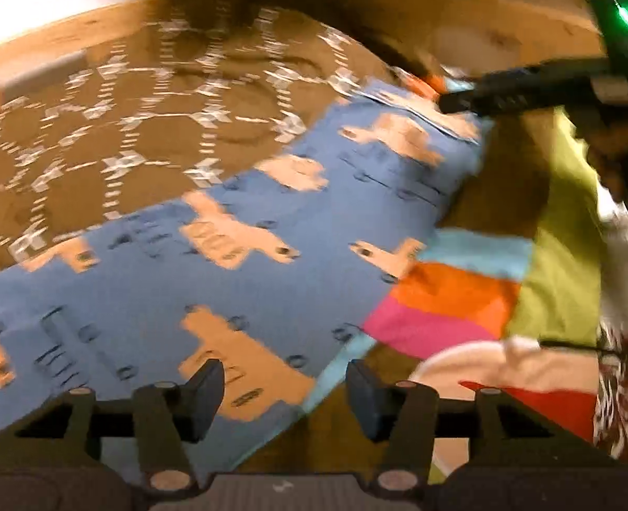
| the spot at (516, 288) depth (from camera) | 0.23 metres. |
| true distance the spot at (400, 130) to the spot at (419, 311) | 0.19 metres. |
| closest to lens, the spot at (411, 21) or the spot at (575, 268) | The spot at (575, 268). |
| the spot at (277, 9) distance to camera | 0.45 metres. |
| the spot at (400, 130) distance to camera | 0.34 metres. |
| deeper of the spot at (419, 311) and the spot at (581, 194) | The spot at (581, 194). |
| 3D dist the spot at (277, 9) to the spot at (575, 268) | 0.46 metres. |
